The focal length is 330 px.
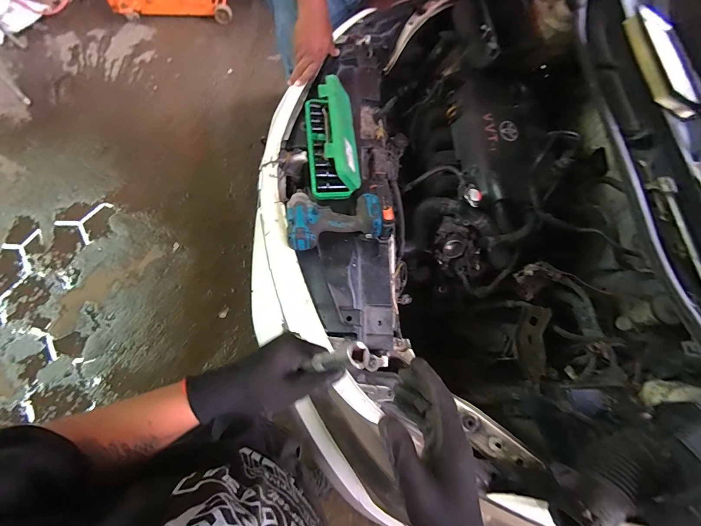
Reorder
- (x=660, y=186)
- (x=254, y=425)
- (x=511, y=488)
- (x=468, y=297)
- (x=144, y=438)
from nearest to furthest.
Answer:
(x=144, y=438), (x=254, y=425), (x=511, y=488), (x=660, y=186), (x=468, y=297)

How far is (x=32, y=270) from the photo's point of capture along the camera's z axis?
129.7cm

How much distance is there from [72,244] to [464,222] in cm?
154.5

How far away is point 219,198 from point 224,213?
3.35 inches

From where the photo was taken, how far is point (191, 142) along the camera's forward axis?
5.342ft

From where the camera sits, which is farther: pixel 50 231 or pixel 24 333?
pixel 50 231

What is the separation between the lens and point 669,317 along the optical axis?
1.986 ft

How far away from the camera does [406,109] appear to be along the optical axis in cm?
114.1

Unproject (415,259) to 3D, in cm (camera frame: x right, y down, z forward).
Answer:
(22.0, -1.1, 111.0)

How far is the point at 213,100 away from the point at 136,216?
2.462 ft

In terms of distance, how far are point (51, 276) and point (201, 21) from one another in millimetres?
1598

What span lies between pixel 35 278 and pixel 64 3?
5.404 feet

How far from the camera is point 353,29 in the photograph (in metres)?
0.963

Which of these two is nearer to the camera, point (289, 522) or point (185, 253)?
point (289, 522)

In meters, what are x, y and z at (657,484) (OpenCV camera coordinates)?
(0.435, 0.314, 0.467)

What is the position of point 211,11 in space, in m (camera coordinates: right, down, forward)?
(-0.794, -1.429, 1.873)

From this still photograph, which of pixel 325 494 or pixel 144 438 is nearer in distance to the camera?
pixel 144 438

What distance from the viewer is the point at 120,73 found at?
171.6 cm

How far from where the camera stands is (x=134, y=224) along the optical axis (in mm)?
1443

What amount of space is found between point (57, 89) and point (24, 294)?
110.9cm

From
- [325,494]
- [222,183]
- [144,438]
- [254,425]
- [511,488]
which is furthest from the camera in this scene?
[222,183]

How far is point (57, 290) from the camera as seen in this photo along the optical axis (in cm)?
130.0

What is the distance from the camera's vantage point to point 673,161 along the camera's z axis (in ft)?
2.104
